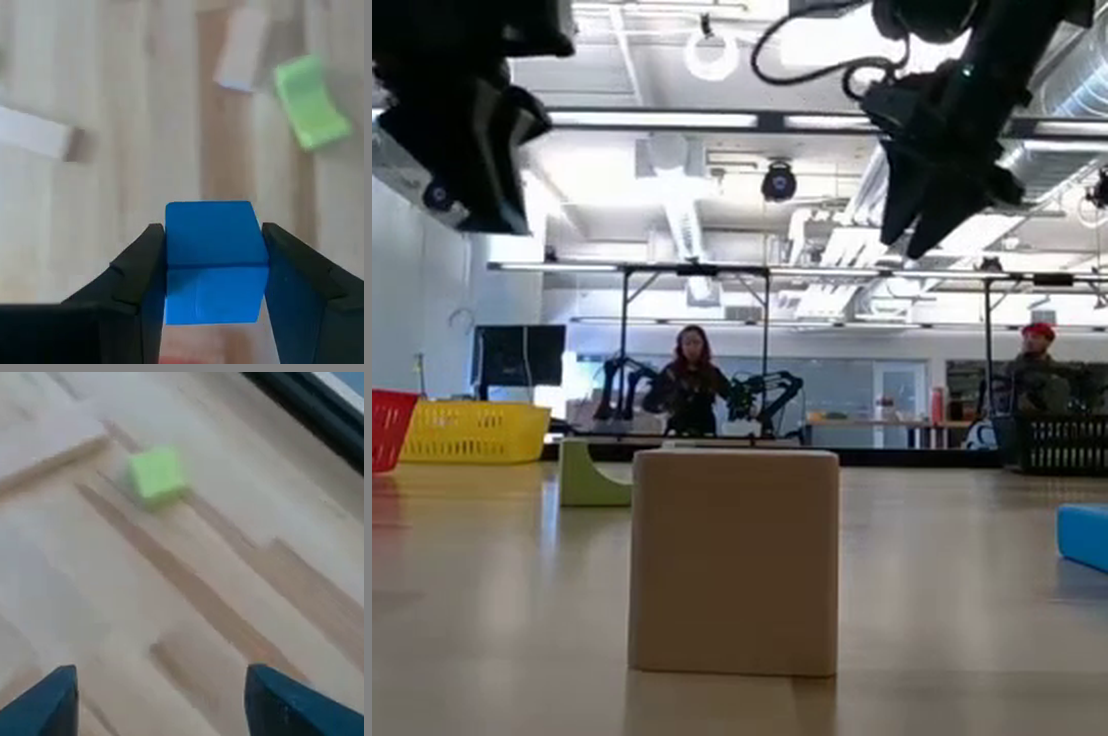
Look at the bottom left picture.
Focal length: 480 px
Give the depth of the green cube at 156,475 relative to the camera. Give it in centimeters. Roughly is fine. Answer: Approx. 30cm.
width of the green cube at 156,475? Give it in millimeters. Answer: Approx. 33mm.
